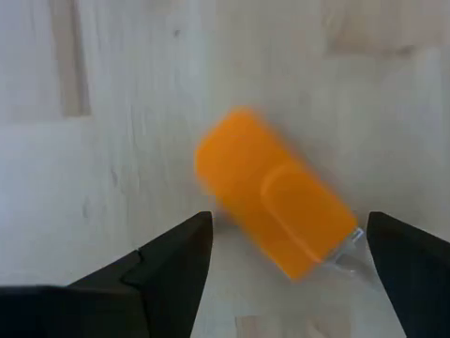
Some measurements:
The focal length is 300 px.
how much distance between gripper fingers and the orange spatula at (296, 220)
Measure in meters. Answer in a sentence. That's about 0.004 meters.
